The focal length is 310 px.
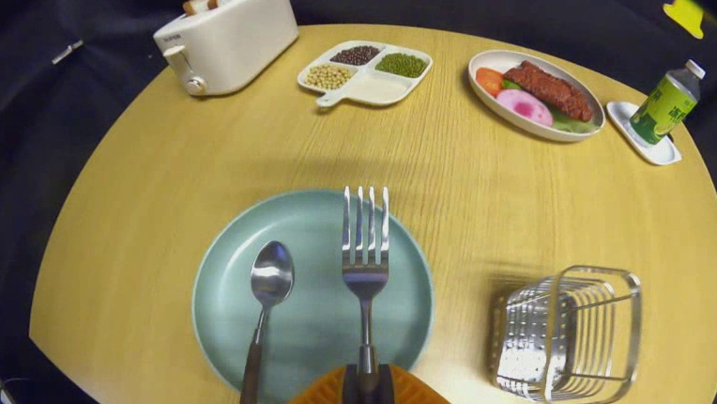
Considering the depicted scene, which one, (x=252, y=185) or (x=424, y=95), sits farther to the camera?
(x=424, y=95)

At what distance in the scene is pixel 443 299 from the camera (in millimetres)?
234

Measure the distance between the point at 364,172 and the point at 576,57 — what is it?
60.9cm

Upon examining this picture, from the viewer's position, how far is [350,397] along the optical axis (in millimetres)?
95

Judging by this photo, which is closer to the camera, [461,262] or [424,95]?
[461,262]

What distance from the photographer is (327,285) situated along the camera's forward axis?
0.243 meters

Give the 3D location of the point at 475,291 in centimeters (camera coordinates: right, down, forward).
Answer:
(9.9, 8.4, 23.5)

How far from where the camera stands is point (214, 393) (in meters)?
0.197

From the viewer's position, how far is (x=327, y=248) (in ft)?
0.853

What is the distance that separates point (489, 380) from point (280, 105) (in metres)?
0.425

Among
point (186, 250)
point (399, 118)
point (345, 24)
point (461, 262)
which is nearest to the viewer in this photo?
point (461, 262)

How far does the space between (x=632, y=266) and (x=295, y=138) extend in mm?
412

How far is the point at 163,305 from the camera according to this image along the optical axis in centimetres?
24.6

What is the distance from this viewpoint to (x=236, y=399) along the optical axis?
194mm

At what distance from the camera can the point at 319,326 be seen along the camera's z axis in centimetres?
22.5

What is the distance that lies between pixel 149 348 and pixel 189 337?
0.057m

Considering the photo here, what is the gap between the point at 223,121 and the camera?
0.387 m

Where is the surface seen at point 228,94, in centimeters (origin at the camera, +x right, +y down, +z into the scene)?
(-20.2, -20.1, 42.8)

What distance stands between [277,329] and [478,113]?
0.353 metres

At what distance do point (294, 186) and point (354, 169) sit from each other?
0.209ft

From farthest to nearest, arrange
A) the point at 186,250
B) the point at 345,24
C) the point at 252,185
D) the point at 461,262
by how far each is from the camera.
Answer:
1. the point at 345,24
2. the point at 252,185
3. the point at 186,250
4. the point at 461,262

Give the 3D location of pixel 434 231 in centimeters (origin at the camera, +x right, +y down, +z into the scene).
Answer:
(6.8, 2.9, 26.9)

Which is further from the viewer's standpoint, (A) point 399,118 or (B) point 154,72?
(B) point 154,72
